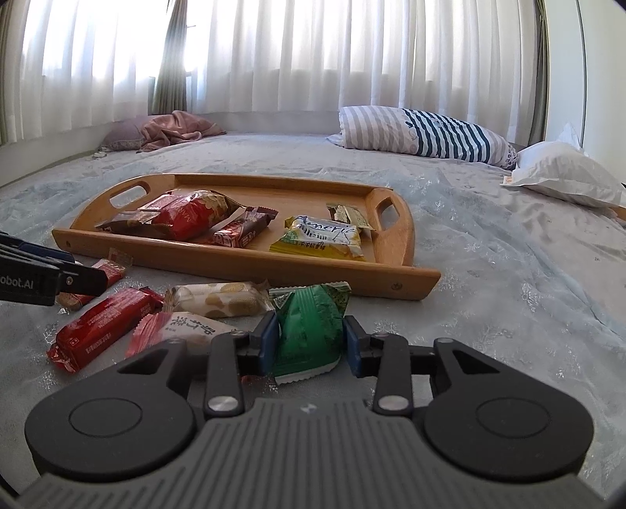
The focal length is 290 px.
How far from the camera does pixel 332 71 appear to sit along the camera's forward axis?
4.771 feet

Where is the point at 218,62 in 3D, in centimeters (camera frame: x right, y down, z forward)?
(-57.2, -116.2, 147.9)

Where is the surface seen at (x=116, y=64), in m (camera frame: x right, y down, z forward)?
(-0.973, -0.929, 0.992)

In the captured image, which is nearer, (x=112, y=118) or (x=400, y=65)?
(x=112, y=118)

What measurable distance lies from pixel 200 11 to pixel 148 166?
148.4cm

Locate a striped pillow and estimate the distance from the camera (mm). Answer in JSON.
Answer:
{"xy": [423, 130], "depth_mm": 1141}

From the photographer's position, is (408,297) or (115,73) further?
(115,73)

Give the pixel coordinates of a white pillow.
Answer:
(563, 174)

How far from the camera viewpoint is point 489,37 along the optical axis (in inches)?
45.33

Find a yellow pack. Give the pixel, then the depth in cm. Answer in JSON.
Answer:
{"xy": [321, 237], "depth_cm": 23.7}

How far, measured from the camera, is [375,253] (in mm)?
258

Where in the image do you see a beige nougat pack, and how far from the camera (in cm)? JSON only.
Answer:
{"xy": [219, 299], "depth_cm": 17.3}

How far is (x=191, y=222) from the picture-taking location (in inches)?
9.67

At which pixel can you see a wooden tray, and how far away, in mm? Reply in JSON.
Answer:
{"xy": [243, 262], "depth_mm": 206}

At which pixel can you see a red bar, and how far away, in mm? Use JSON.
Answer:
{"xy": [104, 327], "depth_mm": 133}

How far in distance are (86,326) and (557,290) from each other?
38.3 cm

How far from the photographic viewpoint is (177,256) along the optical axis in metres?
0.211

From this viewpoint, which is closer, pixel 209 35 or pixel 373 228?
pixel 373 228

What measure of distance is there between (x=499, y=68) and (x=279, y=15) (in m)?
1.361

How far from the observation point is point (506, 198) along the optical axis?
572 millimetres

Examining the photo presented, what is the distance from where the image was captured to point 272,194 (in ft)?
1.317

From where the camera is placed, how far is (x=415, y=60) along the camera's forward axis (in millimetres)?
1332

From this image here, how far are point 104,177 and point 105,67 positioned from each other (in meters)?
0.952
